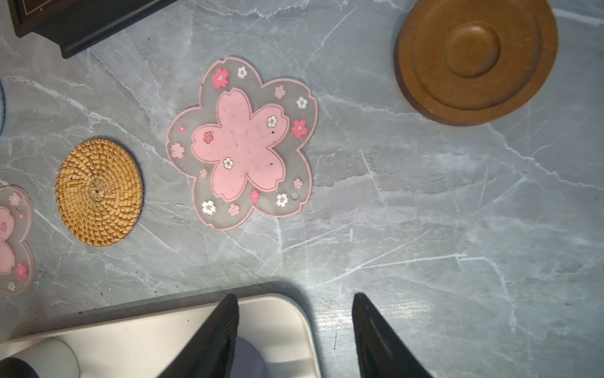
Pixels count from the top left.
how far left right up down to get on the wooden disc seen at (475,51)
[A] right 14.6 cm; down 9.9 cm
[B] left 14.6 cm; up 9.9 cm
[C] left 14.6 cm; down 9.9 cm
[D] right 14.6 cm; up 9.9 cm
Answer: D
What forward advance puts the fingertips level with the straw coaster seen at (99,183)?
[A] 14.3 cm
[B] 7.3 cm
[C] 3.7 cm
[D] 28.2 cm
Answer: A
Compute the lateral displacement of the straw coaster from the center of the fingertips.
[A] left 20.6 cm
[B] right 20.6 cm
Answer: A
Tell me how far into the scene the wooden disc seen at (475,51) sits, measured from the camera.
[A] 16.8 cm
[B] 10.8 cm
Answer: A
